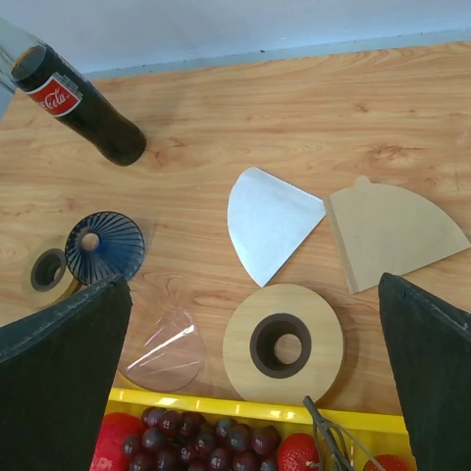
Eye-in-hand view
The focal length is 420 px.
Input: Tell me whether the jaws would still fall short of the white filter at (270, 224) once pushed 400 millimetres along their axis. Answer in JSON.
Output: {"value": false}
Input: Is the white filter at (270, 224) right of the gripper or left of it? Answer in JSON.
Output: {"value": "right"}
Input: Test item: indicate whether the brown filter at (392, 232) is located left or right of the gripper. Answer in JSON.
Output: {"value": "right"}
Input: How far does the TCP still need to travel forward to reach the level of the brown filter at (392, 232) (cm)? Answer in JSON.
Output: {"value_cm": 18.4}
